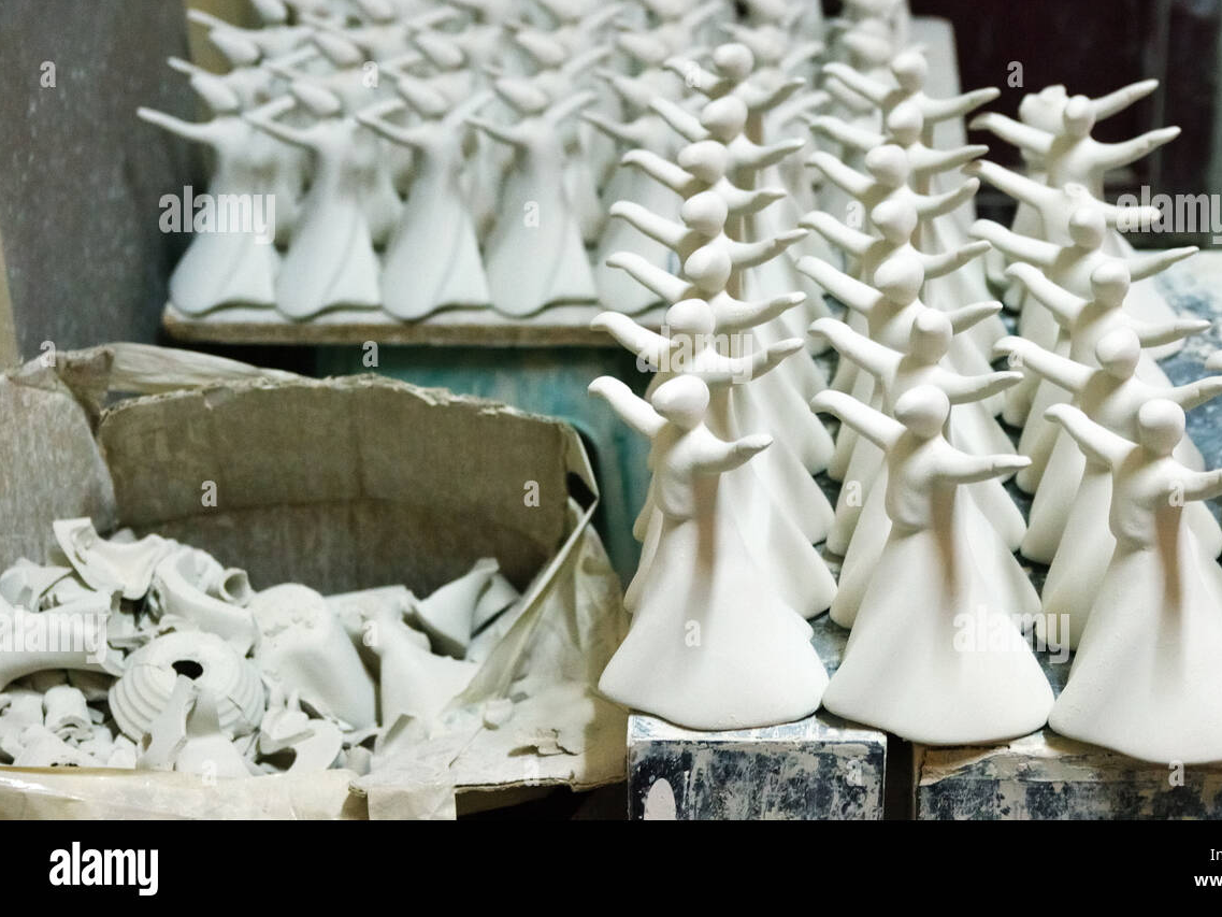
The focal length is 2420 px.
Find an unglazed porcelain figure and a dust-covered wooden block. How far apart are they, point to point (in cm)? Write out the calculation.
Unglazed porcelain figure: at (1160, 614), depth ≈ 129.0 cm
Dust-covered wooden block: at (760, 765), depth ≈ 131.3 cm
Gap in the image plane ≈ 22.8 cm
Depth gap = 131.3 − 129.0 = 2.3 cm
Total distance = √(gap in the image plane² + depth gap²) = √(22.8² + 2.3²) = 22.9 cm
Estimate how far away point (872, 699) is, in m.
1.312
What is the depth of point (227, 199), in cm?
189.4
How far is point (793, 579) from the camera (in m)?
1.425
